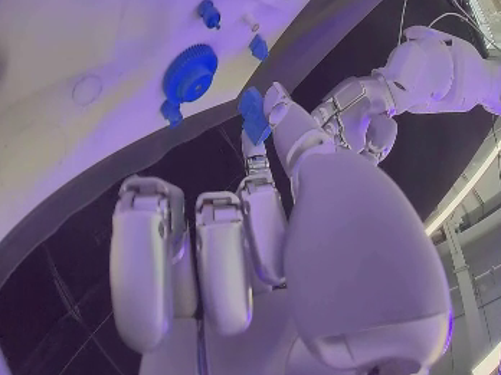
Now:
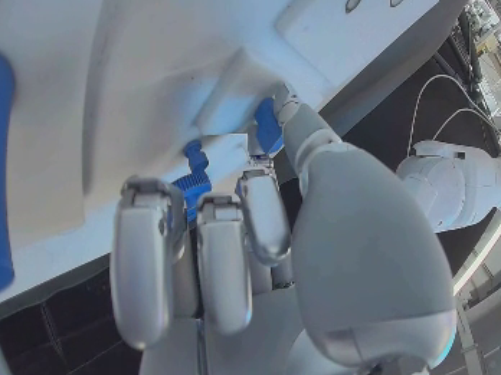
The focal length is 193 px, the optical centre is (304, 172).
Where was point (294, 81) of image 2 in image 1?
out of view
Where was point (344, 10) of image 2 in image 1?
out of view
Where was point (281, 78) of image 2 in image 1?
out of view
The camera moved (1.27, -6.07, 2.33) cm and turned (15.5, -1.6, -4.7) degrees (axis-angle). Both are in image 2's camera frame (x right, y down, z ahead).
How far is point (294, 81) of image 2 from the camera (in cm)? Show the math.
Same point in image 1: out of view, so can't triangulate
Estimated depth ≈ 13.9 cm
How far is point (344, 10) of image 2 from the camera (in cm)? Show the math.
Same point in image 1: out of view, so can't triangulate
Estimated depth ≈ 9.6 cm
